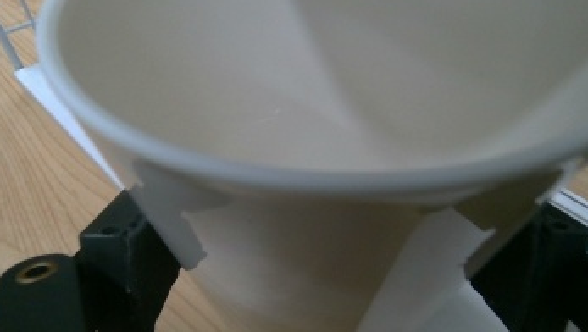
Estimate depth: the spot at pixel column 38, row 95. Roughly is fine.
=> Roughly 19 centimetres.
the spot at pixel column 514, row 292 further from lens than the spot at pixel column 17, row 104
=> No.
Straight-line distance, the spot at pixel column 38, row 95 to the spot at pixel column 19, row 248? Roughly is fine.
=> Roughly 8 centimetres.
